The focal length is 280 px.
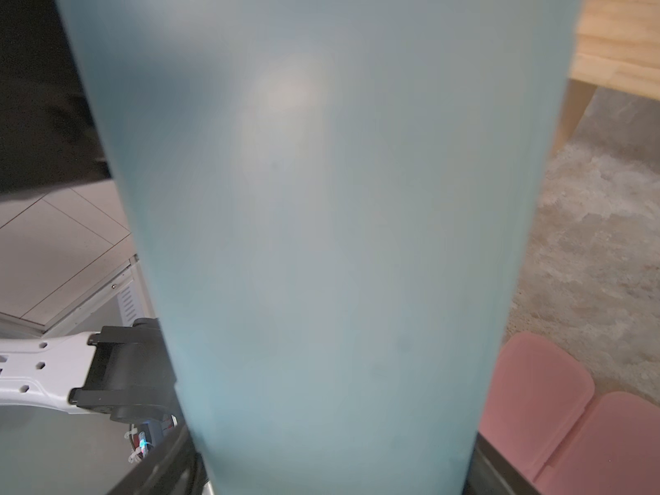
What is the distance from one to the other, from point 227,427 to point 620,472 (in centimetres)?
35.2

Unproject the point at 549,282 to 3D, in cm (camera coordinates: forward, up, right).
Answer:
(32.4, -3.9, 25.1)

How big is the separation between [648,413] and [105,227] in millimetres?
749

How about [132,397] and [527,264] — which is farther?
[527,264]

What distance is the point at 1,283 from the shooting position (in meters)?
0.442

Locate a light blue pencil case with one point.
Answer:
[325, 215]

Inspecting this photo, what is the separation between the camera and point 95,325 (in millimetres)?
480

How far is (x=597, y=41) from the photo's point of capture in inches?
8.05

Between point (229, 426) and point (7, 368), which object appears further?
point (7, 368)

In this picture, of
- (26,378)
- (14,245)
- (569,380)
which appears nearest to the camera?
(26,378)

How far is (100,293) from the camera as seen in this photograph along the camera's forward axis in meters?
0.516

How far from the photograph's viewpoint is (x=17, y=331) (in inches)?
18.74

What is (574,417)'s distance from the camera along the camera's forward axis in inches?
10.26

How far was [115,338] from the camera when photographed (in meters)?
0.258

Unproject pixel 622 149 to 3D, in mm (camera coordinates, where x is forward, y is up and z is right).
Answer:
(380, 118, 380)

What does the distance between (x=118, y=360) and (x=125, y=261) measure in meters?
0.363

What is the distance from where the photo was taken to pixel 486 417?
10.97 inches

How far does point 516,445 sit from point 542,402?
4.7 centimetres
